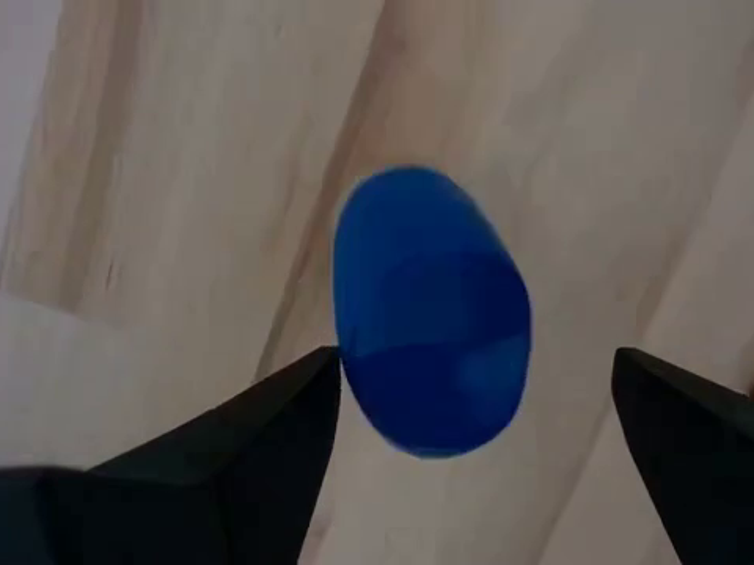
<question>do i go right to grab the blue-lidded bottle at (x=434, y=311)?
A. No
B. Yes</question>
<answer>A</answer>
